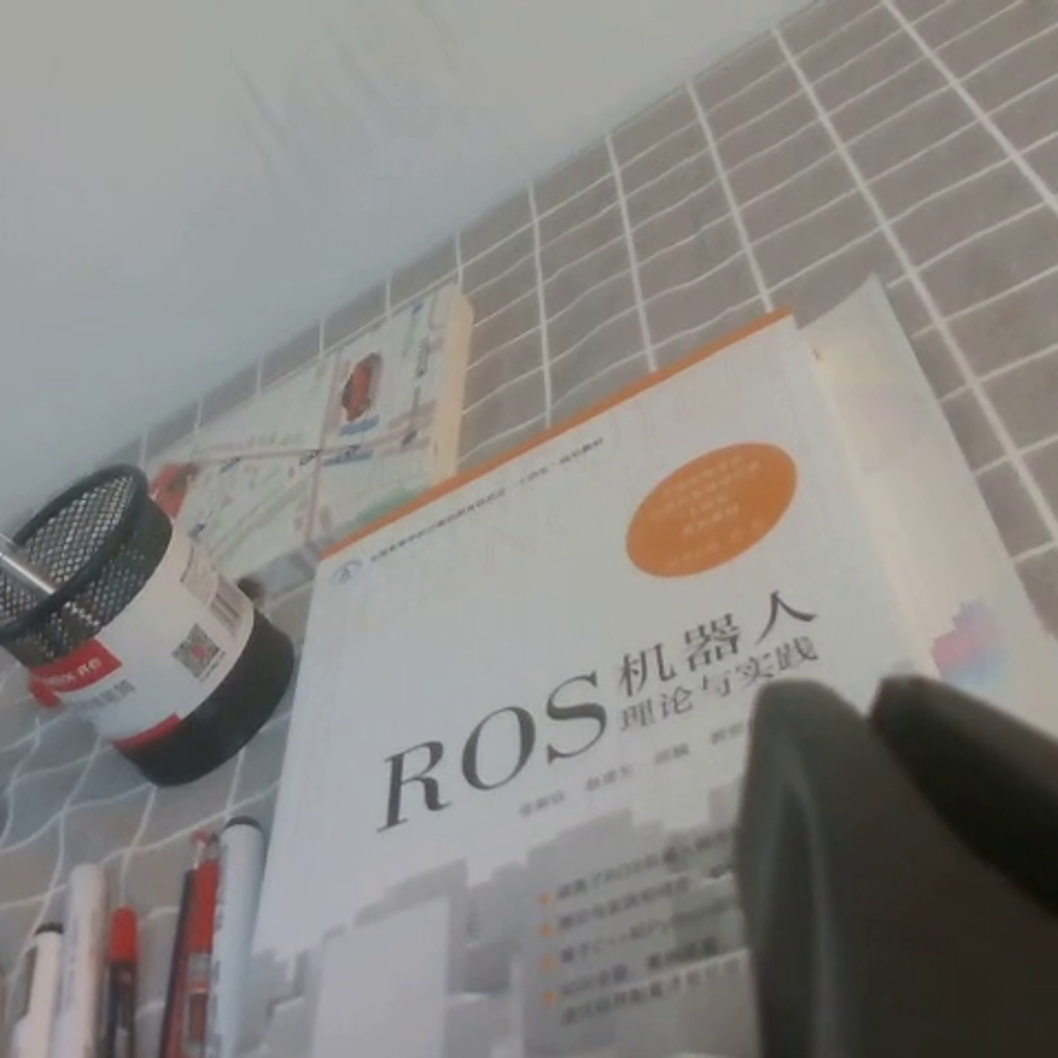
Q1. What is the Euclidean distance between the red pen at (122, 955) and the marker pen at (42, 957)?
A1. 3.4 cm.

